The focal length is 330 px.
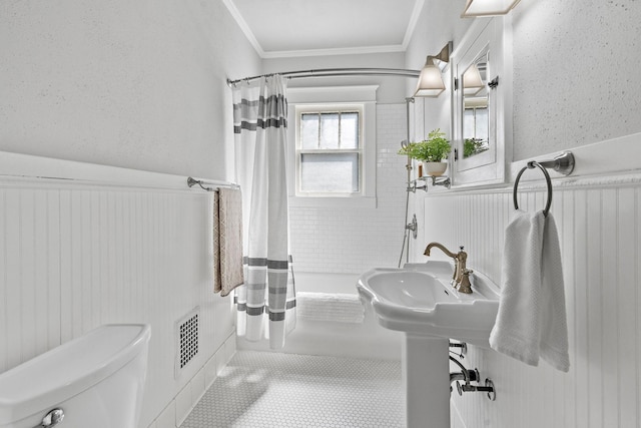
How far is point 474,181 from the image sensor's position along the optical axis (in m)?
1.45

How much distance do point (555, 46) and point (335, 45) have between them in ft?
8.15

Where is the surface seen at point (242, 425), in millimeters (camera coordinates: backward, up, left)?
(-1881, -1204, 442)

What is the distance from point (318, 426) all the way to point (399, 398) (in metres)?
0.59

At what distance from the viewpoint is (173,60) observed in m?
1.79

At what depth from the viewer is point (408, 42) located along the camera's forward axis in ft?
9.71

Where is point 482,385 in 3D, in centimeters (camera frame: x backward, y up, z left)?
(-143, -74, -70)

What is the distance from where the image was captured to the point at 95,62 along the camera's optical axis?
1264 mm

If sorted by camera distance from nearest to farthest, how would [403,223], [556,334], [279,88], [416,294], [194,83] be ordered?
[556,334] → [416,294] → [194,83] → [279,88] → [403,223]

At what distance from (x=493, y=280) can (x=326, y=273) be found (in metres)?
1.98

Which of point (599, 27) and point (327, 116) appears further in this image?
point (327, 116)

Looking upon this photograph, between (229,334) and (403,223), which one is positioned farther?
(403,223)

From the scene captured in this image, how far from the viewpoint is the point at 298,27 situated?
278cm

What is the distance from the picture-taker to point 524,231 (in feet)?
2.66

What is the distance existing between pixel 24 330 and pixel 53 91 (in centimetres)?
75

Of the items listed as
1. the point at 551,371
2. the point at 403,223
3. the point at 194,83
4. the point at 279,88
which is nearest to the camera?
the point at 551,371

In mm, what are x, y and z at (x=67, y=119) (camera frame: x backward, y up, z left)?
(-1145, 326, 877)

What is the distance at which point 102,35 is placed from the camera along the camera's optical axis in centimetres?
129

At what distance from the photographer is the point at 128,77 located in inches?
56.7

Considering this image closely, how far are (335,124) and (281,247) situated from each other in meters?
1.45

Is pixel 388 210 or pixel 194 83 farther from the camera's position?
pixel 388 210

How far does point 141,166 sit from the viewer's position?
5.01 ft

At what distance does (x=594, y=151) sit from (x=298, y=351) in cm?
248
